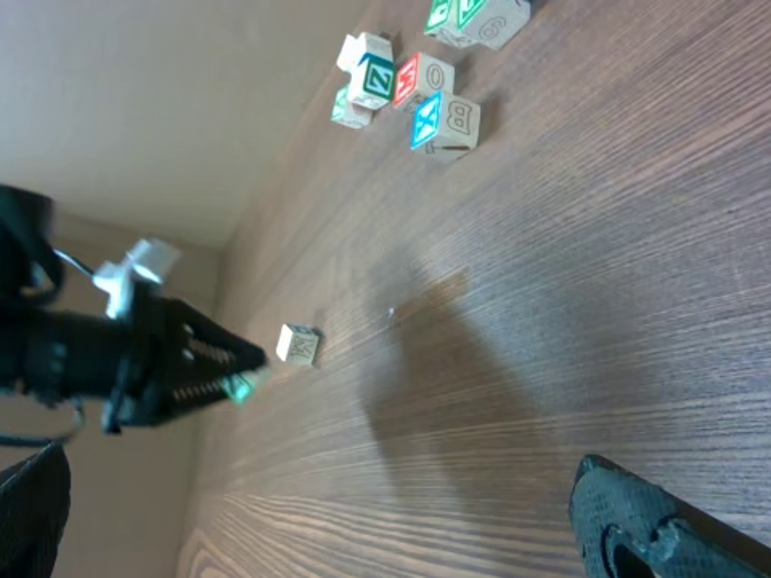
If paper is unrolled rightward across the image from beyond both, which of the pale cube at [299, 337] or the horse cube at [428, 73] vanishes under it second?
The horse cube.
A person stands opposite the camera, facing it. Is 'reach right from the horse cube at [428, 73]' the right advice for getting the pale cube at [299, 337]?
Yes.
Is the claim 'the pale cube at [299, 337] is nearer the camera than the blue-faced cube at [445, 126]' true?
No.
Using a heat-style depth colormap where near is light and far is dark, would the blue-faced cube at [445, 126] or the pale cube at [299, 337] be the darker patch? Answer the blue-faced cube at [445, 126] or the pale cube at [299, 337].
The pale cube.
